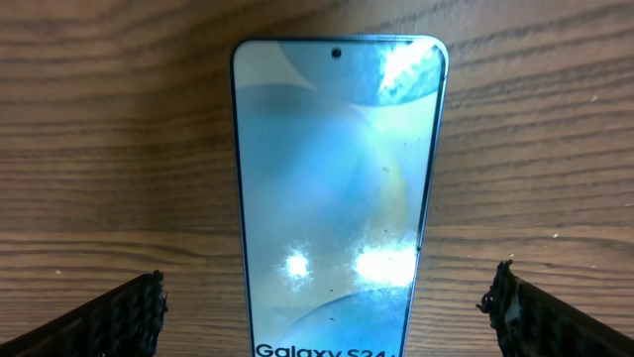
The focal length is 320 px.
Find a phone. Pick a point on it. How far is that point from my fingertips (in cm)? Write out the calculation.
Where the fingertips would meet: pixel (314, 292), depth: about 9.5 cm
Phone: pixel (332, 178), depth: about 12.3 cm
Forward = object depth - fingertip depth = 12.3 - 9.5 = 2.8 cm
Right of the fingertips: about 0.6 cm
Down from the fingertips: about -3.4 cm
Total distance = sqrt(forward^2 + right^2 + down^2) = sqrt(2.8^2 + 0.6^2 + (-3.4)^2) = 4.4 cm
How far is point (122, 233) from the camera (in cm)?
14.6
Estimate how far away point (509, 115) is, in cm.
12.1
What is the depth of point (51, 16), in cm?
11.4
